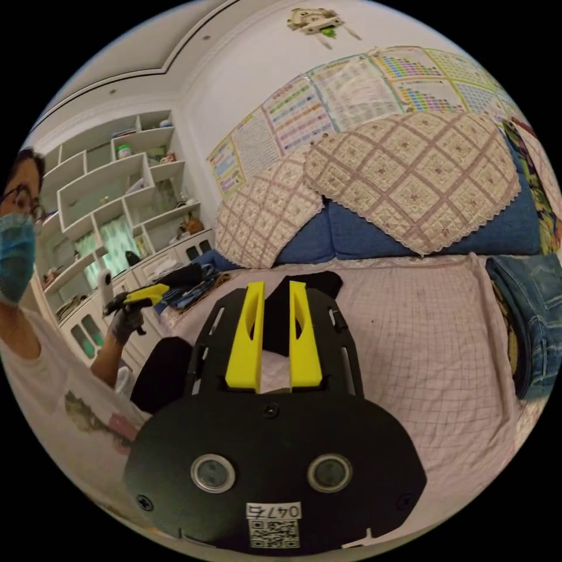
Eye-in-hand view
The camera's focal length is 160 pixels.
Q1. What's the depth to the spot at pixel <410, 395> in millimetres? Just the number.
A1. 195

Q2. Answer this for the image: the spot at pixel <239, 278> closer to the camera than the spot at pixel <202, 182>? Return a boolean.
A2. True

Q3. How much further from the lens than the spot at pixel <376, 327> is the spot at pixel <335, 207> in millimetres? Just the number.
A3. 367

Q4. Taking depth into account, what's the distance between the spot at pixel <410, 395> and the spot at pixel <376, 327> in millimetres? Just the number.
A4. 192

